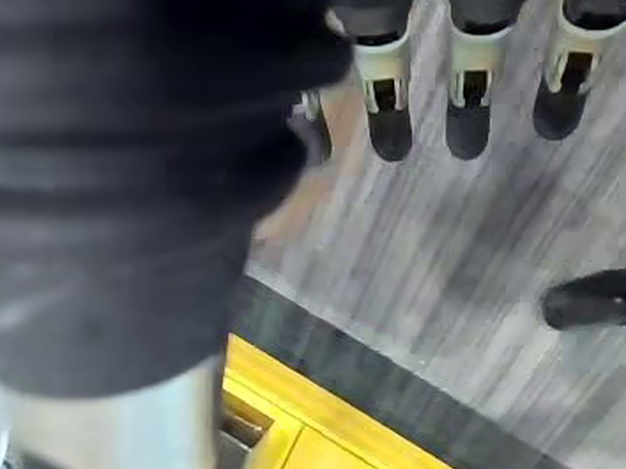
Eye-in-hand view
What's the depth to pixel x=282, y=92?
A: 4.2 centimeters
B: 6.8 centimeters
C: 11.1 centimeters
D: 18.1 centimeters
Answer:
B: 6.8 centimeters
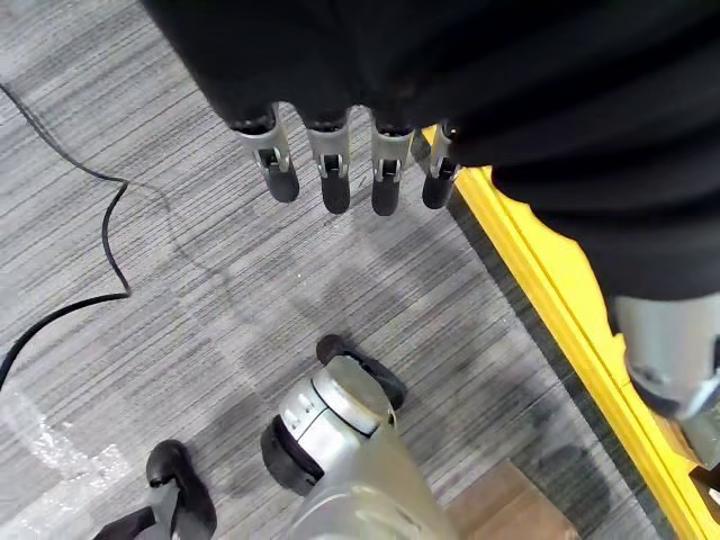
What's the depth to pixel x=603, y=271?
A: 16.9 centimeters
B: 8.0 centimeters
Answer:
B: 8.0 centimeters
